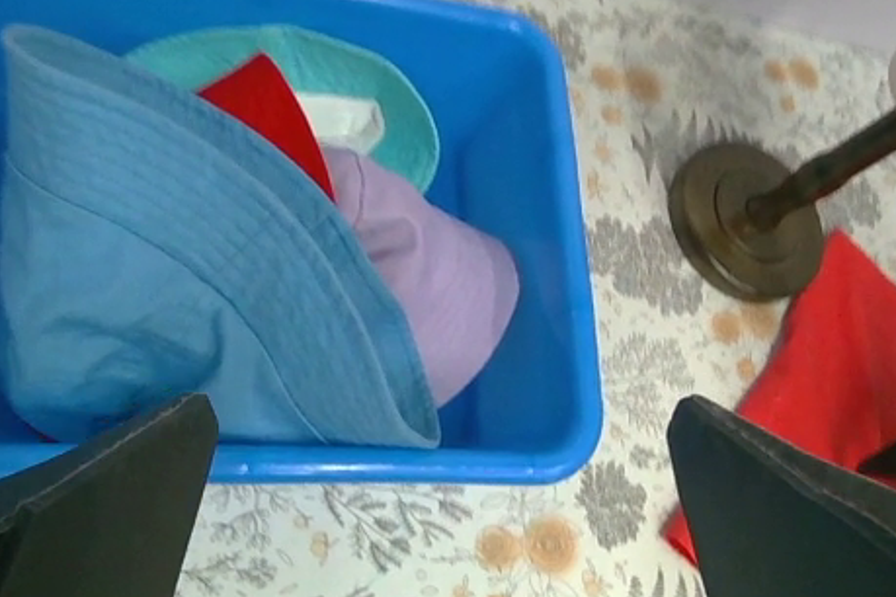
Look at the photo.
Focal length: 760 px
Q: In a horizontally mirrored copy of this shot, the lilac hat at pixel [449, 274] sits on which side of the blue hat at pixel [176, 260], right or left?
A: Left.
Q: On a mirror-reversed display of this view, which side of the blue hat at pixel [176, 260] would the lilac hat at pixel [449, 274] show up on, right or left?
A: Left.
